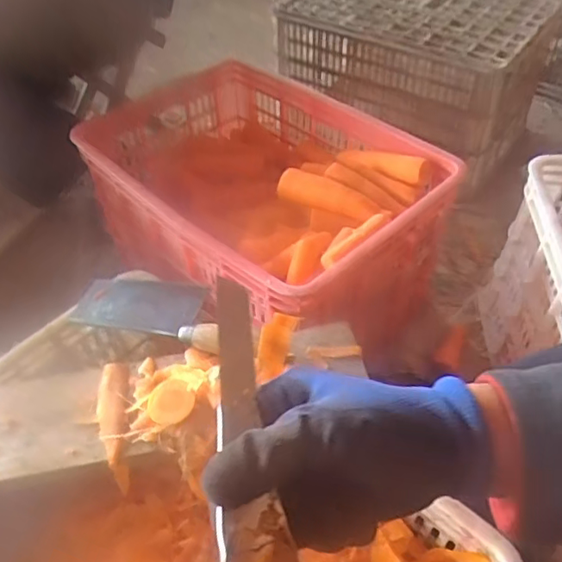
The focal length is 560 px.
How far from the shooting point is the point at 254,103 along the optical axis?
1009 millimetres

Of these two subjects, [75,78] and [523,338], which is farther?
[75,78]

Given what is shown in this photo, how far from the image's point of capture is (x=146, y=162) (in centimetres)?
95.8

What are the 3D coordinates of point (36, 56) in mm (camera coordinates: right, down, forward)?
(-485, -446, 1107)

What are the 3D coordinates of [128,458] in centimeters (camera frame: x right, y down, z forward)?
(-13.4, 15.7, 49.1)

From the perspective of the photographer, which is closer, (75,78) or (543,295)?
(543,295)

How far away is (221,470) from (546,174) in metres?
0.666

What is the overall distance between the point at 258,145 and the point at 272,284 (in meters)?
0.454

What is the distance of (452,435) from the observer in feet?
0.914

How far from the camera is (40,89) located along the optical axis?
3.876 feet

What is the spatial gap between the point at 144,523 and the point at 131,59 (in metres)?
0.919

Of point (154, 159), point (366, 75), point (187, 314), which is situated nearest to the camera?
point (187, 314)

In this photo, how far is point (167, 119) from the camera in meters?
1.360

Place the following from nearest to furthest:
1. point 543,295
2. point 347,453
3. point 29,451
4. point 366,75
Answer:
1. point 347,453
2. point 29,451
3. point 543,295
4. point 366,75

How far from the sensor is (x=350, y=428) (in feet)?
0.848

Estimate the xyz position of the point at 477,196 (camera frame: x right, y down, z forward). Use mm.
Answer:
(386, -167, 1093)

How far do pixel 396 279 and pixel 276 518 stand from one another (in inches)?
22.22

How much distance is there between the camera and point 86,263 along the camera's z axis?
0.999 meters

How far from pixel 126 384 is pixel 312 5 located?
36.71 inches

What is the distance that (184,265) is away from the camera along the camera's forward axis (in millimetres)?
791

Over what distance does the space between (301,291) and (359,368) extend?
11.7 centimetres

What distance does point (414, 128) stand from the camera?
3.761 feet

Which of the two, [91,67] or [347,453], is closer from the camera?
[347,453]
